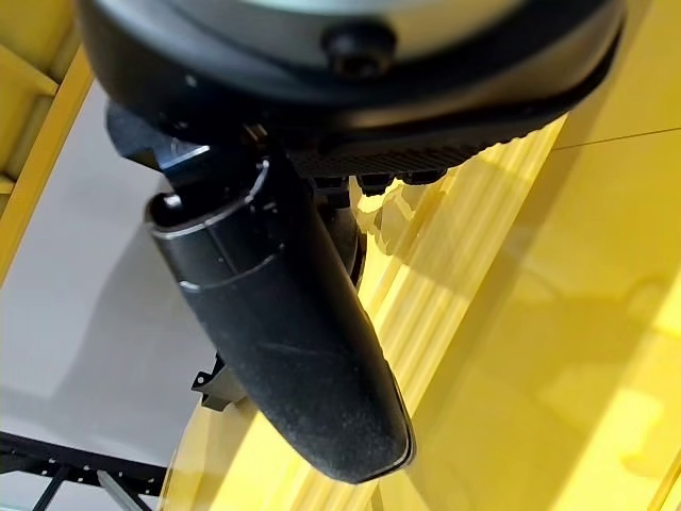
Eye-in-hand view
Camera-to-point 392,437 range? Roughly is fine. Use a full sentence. Looking through the camera, point 392,437 is about 8 centimeters away.
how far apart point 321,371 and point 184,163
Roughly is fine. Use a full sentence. Measured point to point, point 321,371 and point 184,163 are 5 centimeters apart.
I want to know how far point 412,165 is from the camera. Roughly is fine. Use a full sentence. From the viewpoint of this photo, point 412,165 is 7 centimeters away.
